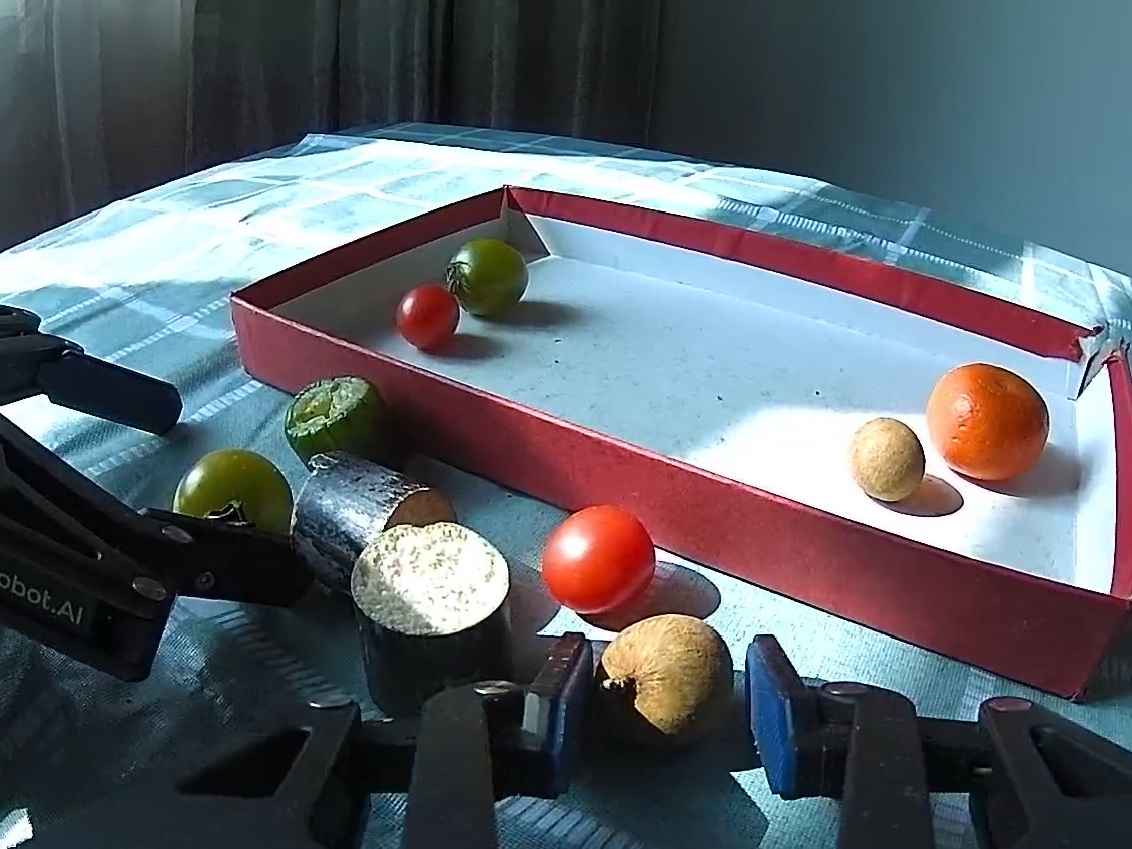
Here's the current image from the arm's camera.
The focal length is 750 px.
I'm about to grab the small brown round fruit at x=885, y=454. How wide is it? Use cm. Roughly is fine. Reply in plain English.
Best guess: 2 centimetres.
How far is the green fruit at x=489, y=269 from where the picture was taken? Use cm. Roughly is fine. Reply in plain English.
It's roughly 30 centimetres from the lens.
At what distance from the camera does the shallow red cardboard tray at x=863, y=558 appear? Use cm. Roughly is fine. Reply in plain English.
The depth is 17 centimetres.
